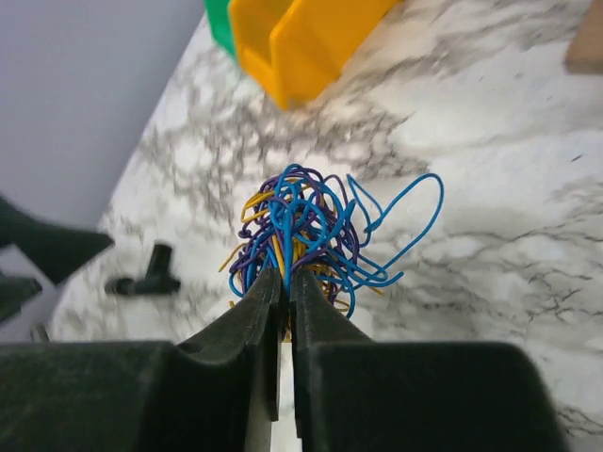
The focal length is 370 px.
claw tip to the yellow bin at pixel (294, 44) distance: 9.3 inches
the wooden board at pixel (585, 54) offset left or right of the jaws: right by 6.4 inches
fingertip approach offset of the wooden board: 4.8 inches
